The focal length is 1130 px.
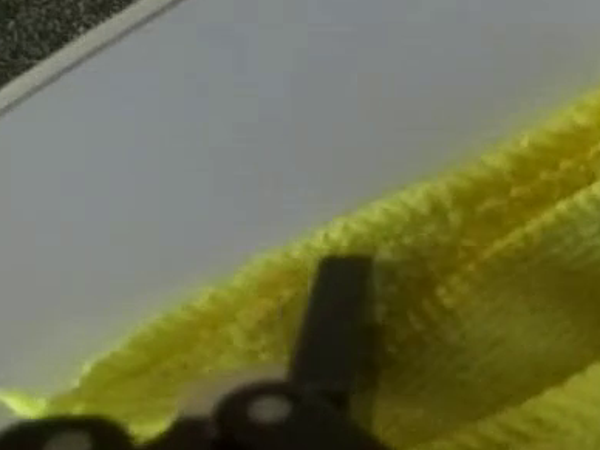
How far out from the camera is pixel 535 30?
0.484ft

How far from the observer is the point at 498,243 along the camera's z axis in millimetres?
149

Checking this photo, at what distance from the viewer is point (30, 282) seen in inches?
6.89

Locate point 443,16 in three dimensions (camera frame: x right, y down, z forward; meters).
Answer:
(0.019, -0.028, 0.149)

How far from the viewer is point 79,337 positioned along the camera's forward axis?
0.176 meters

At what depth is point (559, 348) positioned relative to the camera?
15.0cm

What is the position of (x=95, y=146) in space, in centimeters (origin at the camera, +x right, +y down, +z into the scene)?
(-2.8, -1.1, 16.6)

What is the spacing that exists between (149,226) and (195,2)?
34 mm

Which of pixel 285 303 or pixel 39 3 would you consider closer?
pixel 285 303

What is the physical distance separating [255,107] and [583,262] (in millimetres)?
50

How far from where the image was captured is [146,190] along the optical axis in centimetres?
16.7

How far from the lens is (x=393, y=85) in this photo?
154 millimetres

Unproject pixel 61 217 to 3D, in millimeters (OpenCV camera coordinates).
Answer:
(-34, -1, 170)

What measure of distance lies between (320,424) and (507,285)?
0.142 ft

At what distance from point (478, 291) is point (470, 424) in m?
0.019

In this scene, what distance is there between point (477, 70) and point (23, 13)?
86.3 cm

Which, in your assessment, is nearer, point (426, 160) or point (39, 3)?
point (426, 160)

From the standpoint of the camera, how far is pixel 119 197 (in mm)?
168

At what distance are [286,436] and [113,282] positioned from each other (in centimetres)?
6.5

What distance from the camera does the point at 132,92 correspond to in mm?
162
